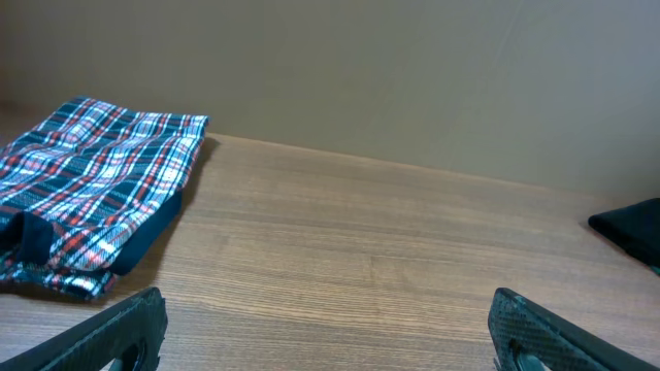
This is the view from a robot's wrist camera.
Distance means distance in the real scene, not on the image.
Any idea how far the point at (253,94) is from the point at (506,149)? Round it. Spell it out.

forty-eight centimetres

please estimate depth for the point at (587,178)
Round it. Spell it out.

sixty-six centimetres

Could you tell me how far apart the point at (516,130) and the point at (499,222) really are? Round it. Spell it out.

twenty centimetres

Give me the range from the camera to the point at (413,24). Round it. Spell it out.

fifty-two centimetres

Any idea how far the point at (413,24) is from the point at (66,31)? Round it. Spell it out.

fifty-five centimetres

